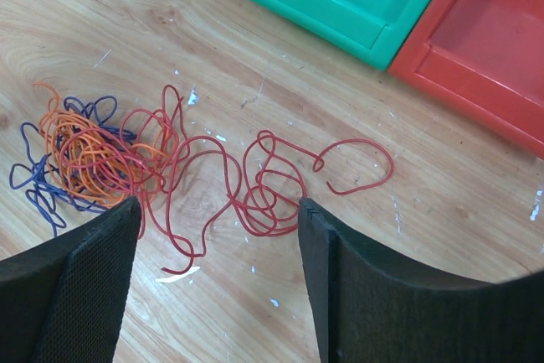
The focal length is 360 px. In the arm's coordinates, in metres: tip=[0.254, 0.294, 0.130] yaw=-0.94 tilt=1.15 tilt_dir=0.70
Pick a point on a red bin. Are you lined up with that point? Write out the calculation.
Red bin: at (495, 54)
Spot straight below the gripper: (250, 230)
Offset right in the image: about 0.182 m
Offset up in the image: about 0.124 m
Image right, in the arm's axes = (cos(yaw), sin(yaw)) = (cos(-0.94), sin(-0.94)) = (0.590, -0.808)
Image up, in the arm's axes = (-sin(yaw), cos(yaw)) = (0.808, 0.590)
Move = offset right * image right + offset up * image up = 0.182 * (0.590, -0.808) + 0.124 * (0.808, 0.590) = (0.208, -0.074) m
Target = tip + move = (0.254, 0.294) + (0.208, -0.074) = (0.462, 0.220) m
Distance to move = sqrt(0.208^2 + (-0.074)^2) = 0.221 m
Lined up (within 0.02 m)? 0.221 >= 0.02, so no
